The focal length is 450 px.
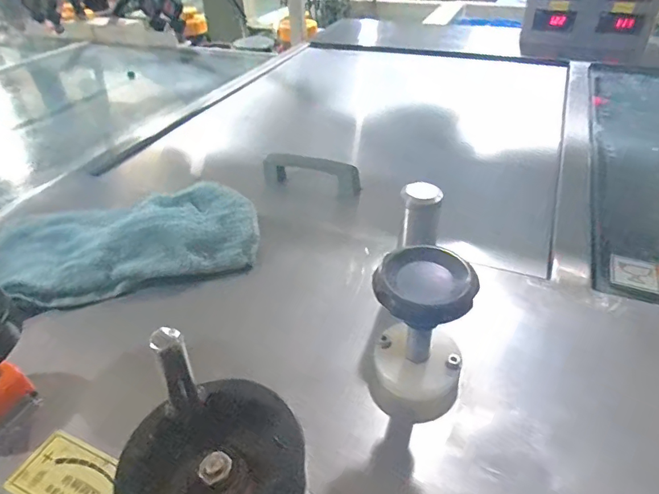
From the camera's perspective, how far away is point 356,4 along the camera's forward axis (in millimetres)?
2541

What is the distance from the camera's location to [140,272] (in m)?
0.478

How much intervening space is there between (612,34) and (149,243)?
3.765 feet

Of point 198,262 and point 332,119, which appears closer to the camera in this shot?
point 198,262

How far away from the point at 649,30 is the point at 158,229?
115.3 cm

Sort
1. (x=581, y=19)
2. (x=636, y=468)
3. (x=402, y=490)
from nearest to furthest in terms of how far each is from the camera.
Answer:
(x=402, y=490)
(x=636, y=468)
(x=581, y=19)

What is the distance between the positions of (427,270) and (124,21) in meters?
1.601

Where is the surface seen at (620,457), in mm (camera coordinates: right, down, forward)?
(261, 188, 402)

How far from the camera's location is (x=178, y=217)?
50.4 centimetres

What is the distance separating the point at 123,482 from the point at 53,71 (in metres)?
1.761

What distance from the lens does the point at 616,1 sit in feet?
3.356

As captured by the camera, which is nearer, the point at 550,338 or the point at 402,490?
the point at 402,490

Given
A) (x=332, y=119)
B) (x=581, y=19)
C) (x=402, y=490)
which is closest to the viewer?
(x=402, y=490)

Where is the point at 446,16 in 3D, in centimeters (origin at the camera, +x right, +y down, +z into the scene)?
(65.3, -128.8, 250.5)

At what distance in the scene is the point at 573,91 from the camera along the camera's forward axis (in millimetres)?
877

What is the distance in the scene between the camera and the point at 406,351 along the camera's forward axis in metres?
0.380

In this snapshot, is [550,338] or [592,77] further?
[592,77]

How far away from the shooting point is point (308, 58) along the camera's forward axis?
1251 mm

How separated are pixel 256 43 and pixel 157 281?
1206mm

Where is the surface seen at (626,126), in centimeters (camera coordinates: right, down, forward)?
(50.5, -20.6, 76.4)

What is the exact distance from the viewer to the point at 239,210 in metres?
0.515

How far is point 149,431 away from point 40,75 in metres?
1.770

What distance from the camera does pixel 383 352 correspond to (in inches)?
15.27
